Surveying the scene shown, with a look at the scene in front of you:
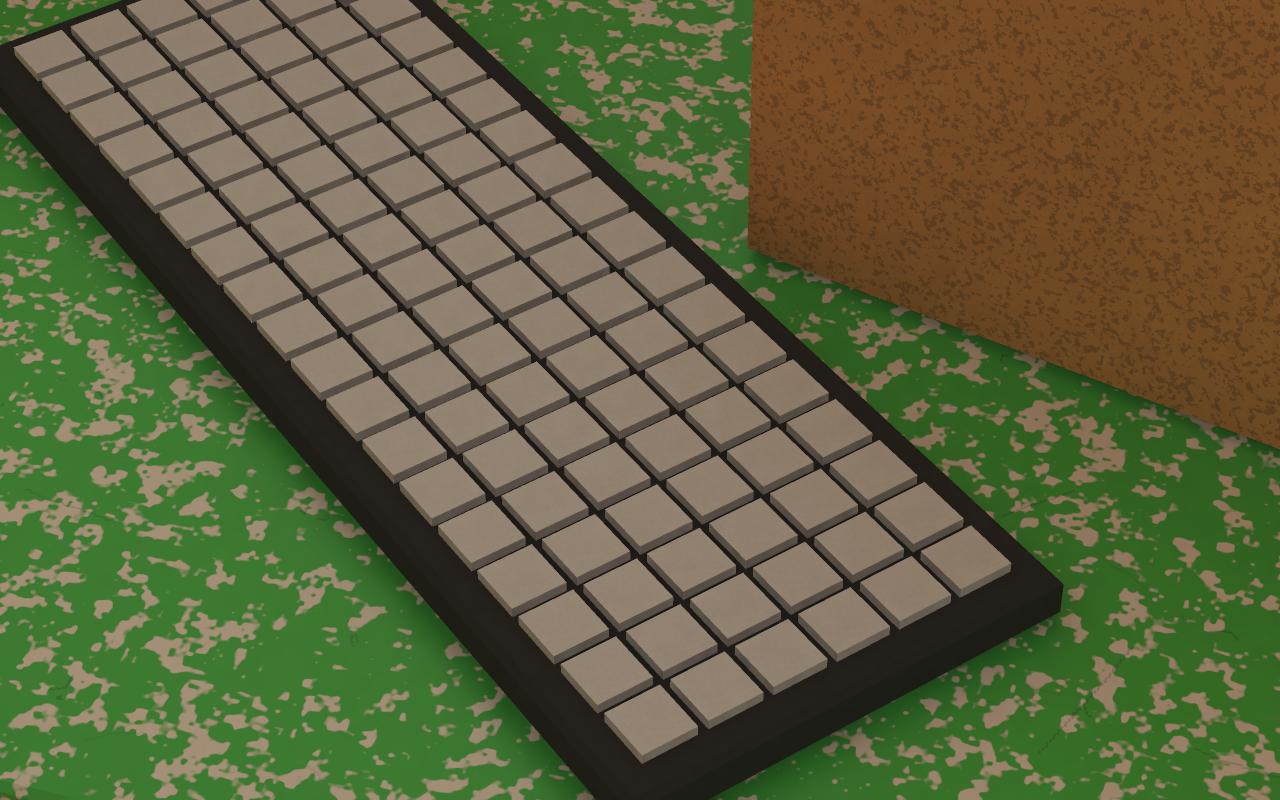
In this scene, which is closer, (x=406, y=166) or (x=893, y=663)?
(x=893, y=663)

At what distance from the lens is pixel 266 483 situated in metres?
0.801

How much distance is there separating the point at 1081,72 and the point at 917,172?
6.6 cm

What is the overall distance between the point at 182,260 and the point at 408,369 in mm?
82

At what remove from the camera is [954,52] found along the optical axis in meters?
0.782

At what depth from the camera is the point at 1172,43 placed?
0.743 m

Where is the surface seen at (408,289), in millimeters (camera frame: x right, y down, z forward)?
(-64, -30, 832)

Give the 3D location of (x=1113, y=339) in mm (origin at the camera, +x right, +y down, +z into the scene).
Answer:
(127, -16, 813)

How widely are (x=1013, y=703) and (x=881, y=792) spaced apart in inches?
1.73

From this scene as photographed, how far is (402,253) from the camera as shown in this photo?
845mm

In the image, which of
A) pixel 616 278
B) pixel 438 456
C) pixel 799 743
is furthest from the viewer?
pixel 616 278

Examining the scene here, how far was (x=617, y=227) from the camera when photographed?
851 mm

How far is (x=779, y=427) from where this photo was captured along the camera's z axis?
795mm

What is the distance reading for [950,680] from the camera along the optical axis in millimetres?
748

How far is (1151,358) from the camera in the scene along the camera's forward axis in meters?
0.809

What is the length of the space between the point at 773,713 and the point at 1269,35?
0.201 meters

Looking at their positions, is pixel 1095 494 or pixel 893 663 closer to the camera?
pixel 893 663
